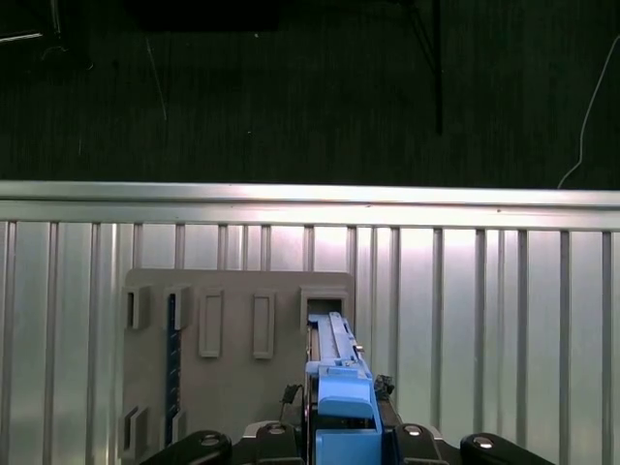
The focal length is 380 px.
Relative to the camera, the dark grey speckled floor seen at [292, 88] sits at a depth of 1.124 m.
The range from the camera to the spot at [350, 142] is 1.118 m.
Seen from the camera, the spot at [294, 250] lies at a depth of 0.350 m.
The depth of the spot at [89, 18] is 1.136 m.
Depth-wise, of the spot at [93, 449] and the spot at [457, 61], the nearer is the spot at [93, 449].
